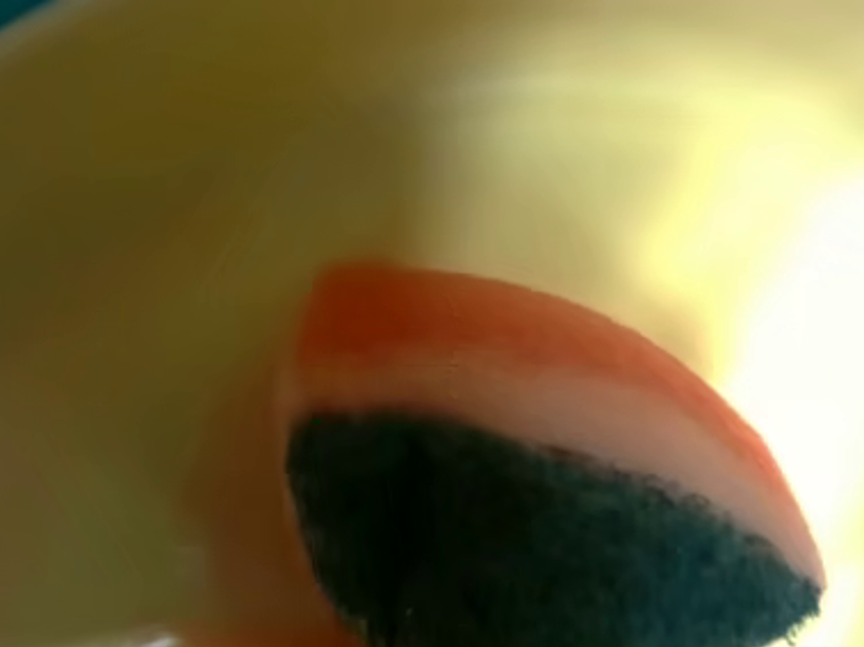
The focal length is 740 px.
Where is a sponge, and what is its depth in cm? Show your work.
Position in the image: (561, 550)
Edge pixels: (315, 568), (704, 383)
Size in pixels = √((704 - 315)² + (568 - 383)²) = 431 px
Physical size ≈ 5.2 cm
Distance = focal length × physical size / size in pixels = 740 × 5.2 / 431 = 8.9 cm
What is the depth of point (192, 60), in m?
0.065
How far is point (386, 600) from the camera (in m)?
0.082
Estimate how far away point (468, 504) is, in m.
0.078
